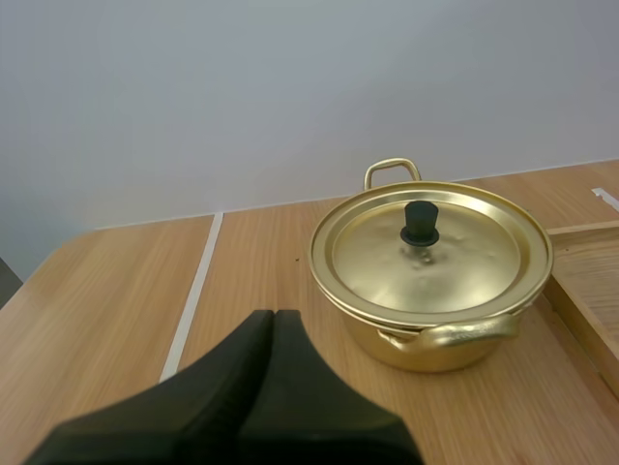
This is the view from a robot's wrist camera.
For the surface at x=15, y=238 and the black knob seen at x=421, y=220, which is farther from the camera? The surface at x=15, y=238.
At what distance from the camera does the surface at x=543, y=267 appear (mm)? 235 mm.
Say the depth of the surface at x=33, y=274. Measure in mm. 448 mm.
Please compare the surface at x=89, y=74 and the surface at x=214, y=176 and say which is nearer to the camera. The surface at x=89, y=74.
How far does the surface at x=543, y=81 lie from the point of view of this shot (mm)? 412 mm.
